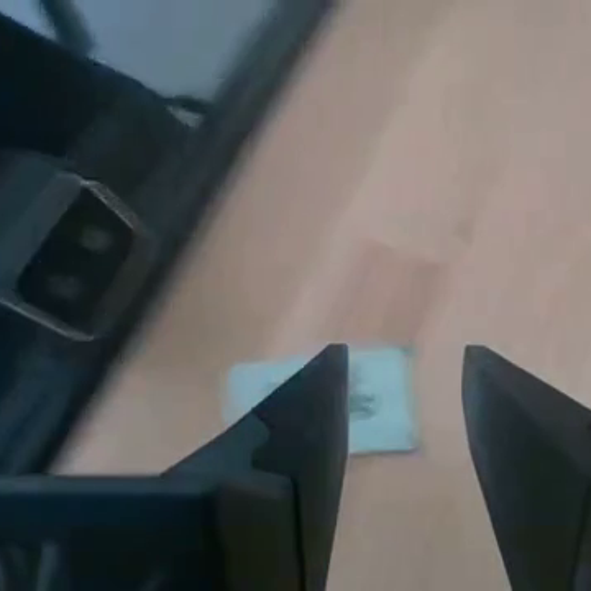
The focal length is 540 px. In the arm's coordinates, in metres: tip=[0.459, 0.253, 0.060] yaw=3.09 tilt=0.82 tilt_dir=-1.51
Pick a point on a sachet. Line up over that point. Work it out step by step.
Sachet: pixel (384, 401)
Where the gripper would land: (414, 441)
Gap right in the image ≈ -0.009 m
Gap up in the image ≈ 0.013 m
Image right, in the arm's axes = (cos(yaw), sin(yaw)) = (cos(3.09), sin(3.09)) = (-0.999, 0.052)
Image up, in the arm's axes = (-sin(yaw), cos(yaw)) = (-0.052, -0.999)
Move = gap right * image right + gap up * image up = -0.009 * (-0.999, 0.052) + 0.013 * (-0.052, -0.999) = (0.008, -0.013) m
Target = tip + move = (0.459, 0.253) + (0.008, -0.013) = (0.467, 0.240) m
Distance to move = sqrt(0.008^2 + (-0.013)^2) = 0.015 m
Already lined up (within 0.02 m)? 0.015 < 0.02, so yes
